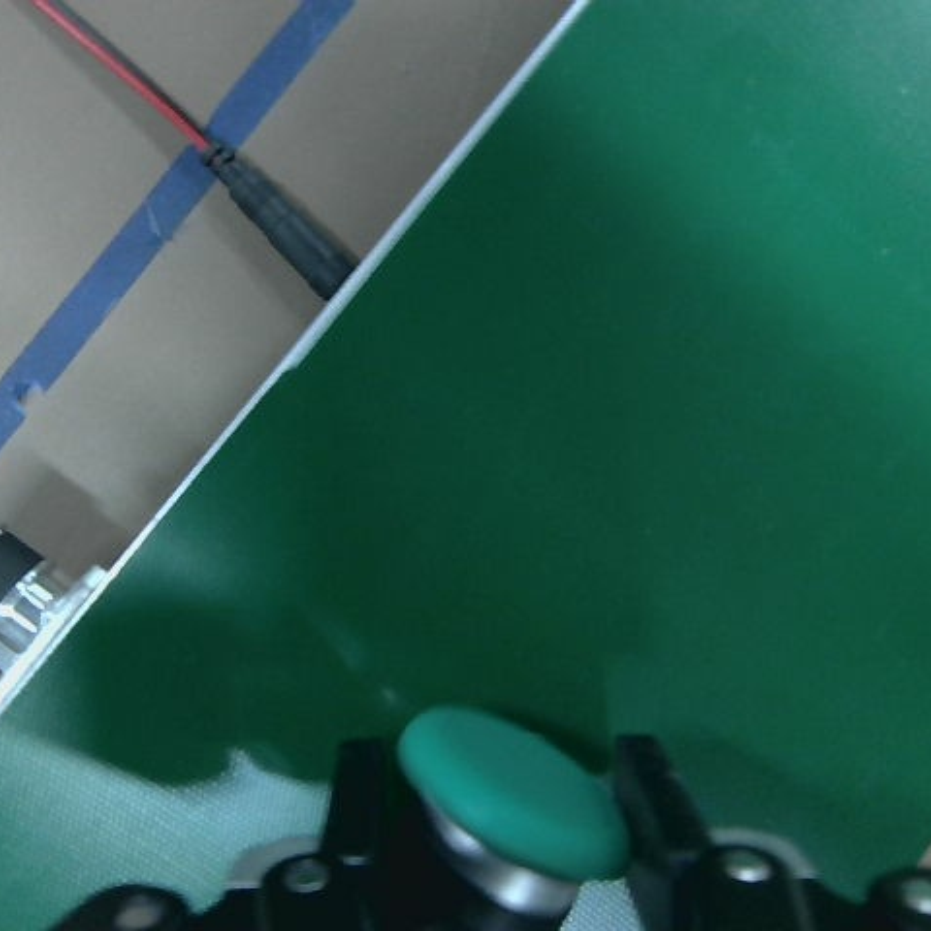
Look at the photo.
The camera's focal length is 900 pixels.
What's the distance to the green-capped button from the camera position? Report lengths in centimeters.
About 13.8 centimetres from the camera.
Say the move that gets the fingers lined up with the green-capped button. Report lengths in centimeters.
Go 0.4 centimetres left and 1.4 centimetres up.
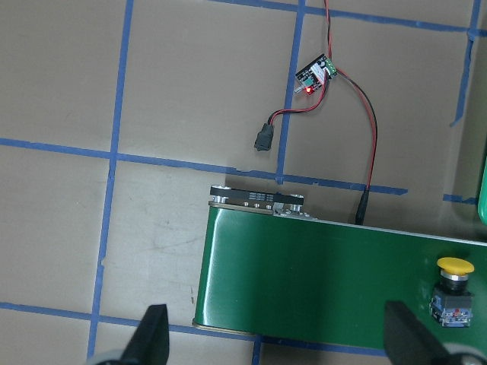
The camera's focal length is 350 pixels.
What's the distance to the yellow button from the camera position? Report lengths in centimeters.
About 42.7 centimetres from the camera.
